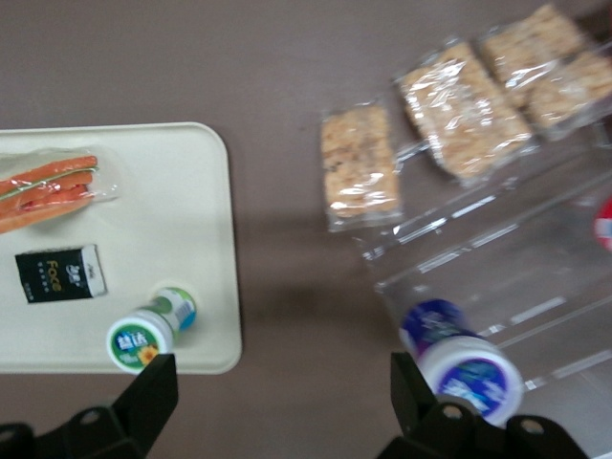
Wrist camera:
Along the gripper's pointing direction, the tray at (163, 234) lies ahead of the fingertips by 0.235 m.
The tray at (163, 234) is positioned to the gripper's left.
